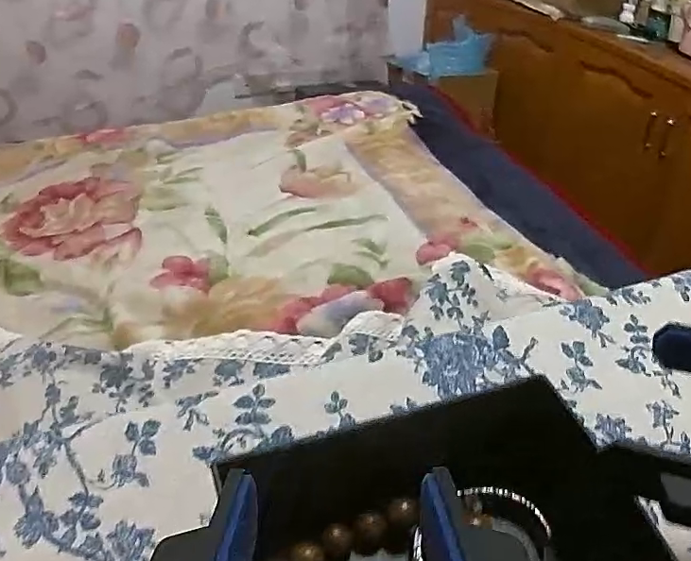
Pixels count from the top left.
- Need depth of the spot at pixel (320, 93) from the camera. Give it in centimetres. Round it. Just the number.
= 206
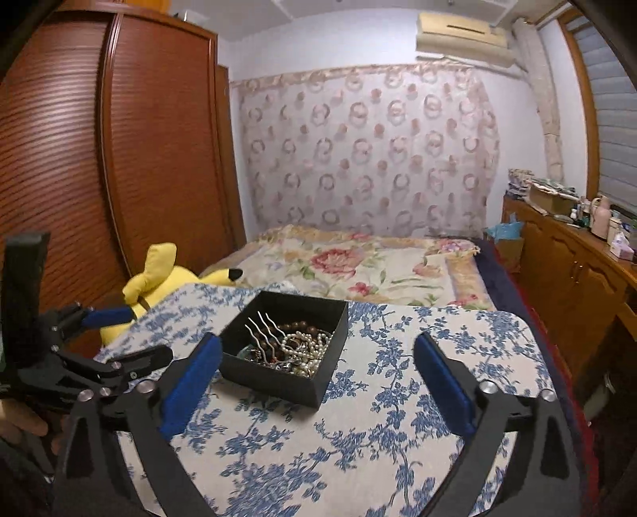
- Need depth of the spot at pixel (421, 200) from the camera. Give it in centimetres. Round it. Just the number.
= 191
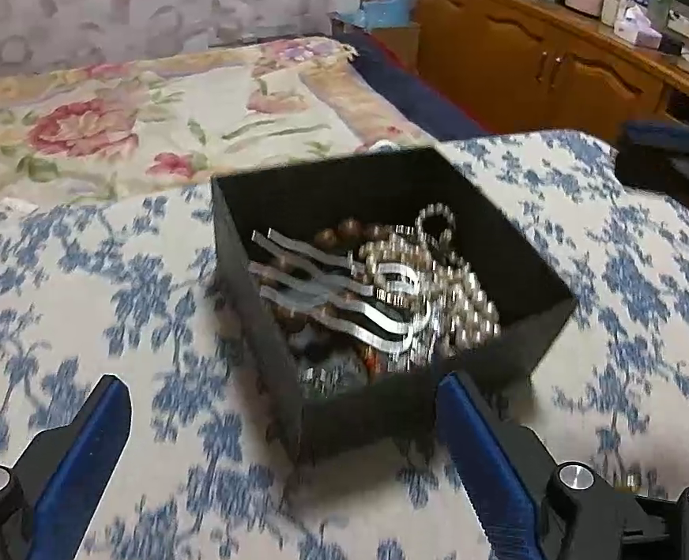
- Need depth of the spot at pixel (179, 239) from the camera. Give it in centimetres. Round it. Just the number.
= 27
